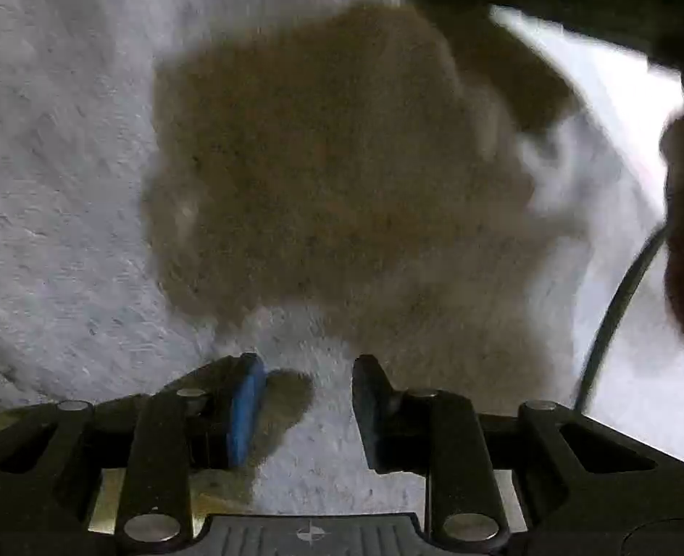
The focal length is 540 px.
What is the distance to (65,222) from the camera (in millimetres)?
130

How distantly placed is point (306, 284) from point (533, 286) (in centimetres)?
10.0

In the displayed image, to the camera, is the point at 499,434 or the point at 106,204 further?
the point at 106,204

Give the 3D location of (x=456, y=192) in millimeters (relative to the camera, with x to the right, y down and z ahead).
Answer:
(43, -32, 198)

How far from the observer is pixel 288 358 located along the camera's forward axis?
0.526 ft

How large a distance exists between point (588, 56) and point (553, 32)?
3.2 cm

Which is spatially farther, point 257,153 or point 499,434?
point 257,153

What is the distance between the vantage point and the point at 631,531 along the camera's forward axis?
0.190 feet

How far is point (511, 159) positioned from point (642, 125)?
153mm

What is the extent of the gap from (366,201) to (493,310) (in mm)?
65

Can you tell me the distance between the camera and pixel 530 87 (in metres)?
0.229

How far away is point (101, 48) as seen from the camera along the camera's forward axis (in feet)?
0.453

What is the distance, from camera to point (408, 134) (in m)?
0.191

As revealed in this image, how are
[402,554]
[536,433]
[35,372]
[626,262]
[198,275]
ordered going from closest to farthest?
[402,554] < [536,433] < [35,372] < [198,275] < [626,262]

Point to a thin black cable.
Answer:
(611, 312)

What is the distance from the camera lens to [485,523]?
0.064m

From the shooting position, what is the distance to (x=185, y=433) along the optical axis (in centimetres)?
8.6

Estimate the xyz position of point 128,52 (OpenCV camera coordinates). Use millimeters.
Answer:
(-63, -67, 143)
